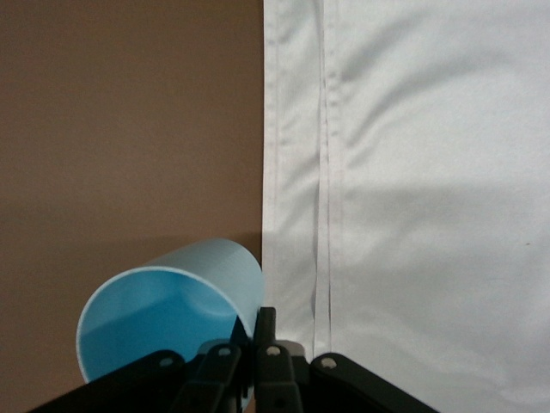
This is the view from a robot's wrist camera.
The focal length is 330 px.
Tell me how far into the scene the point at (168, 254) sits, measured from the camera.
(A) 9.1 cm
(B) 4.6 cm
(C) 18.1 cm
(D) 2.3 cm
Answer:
C
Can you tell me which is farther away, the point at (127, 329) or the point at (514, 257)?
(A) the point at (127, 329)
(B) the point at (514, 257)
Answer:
B
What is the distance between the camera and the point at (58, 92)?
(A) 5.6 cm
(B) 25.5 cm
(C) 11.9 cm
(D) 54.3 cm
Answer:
B
